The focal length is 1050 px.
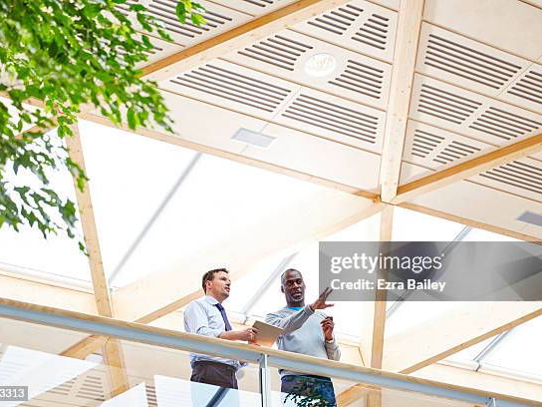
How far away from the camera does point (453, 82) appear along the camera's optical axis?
477 inches

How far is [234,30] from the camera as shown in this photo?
1122cm

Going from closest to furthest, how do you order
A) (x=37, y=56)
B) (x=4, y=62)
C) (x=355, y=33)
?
1. (x=37, y=56)
2. (x=4, y=62)
3. (x=355, y=33)

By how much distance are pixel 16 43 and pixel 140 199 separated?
33.0ft

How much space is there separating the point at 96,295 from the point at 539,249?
6.61 m

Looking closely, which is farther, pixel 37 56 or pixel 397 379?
pixel 397 379

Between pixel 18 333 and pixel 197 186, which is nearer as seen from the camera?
pixel 18 333

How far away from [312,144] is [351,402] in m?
5.99

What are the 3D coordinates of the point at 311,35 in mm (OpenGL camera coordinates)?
(435, 1811, -11355)

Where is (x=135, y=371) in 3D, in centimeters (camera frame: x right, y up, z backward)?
(-86, -106, -662)

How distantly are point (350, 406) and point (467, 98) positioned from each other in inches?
231

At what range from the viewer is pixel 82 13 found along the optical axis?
5.22 metres

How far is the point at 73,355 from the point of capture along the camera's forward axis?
6496 millimetres

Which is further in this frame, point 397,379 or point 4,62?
point 397,379

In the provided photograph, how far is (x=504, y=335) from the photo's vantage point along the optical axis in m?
18.9

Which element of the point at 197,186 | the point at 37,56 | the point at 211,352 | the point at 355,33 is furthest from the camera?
the point at 197,186

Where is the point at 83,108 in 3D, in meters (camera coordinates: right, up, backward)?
(-2.16, 1.09, -12.06)

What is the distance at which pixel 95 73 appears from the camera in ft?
16.1

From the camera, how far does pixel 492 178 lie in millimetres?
13770

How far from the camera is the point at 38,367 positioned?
20.6 ft

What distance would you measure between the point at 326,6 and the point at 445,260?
23.2 ft

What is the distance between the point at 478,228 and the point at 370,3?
551 centimetres

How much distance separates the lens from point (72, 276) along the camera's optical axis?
15.7m
